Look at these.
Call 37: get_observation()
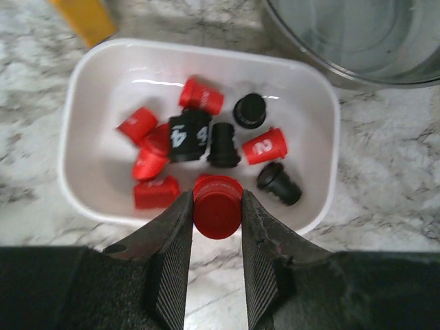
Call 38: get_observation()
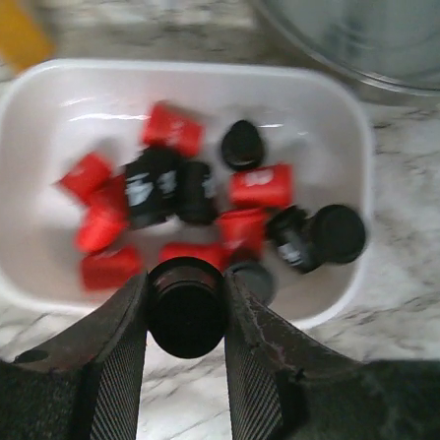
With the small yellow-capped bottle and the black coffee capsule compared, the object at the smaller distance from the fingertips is the black coffee capsule.
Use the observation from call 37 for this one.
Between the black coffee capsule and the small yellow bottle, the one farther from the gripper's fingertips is the small yellow bottle.
